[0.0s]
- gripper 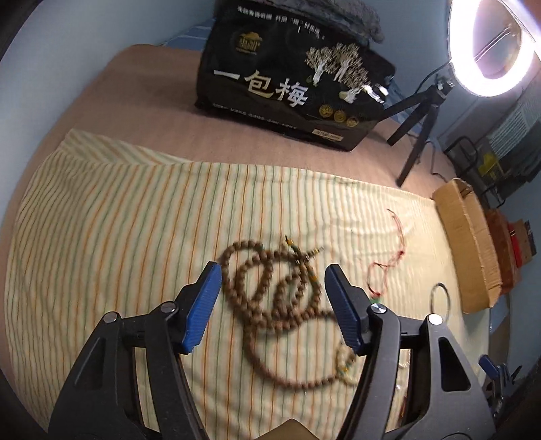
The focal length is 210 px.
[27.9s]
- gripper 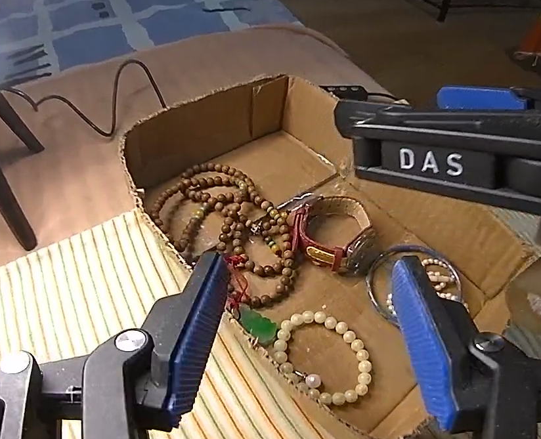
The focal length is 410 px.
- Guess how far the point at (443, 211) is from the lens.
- 28.1 cm.
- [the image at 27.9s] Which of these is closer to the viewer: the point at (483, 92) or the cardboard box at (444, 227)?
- The point at (483, 92).
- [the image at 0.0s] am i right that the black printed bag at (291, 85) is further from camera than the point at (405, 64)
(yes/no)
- No.
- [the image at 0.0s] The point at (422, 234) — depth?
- 26.4 cm.
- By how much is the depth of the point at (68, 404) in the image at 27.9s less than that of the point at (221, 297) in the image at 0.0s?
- 7.7 cm.
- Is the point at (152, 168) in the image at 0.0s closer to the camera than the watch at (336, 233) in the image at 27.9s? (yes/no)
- Yes.
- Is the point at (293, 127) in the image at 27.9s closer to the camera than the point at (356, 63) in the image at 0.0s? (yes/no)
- No.
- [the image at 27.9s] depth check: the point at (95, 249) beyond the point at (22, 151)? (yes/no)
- No.
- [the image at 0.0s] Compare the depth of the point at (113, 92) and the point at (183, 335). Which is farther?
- The point at (113, 92).
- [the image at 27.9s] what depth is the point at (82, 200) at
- 31.7 cm.
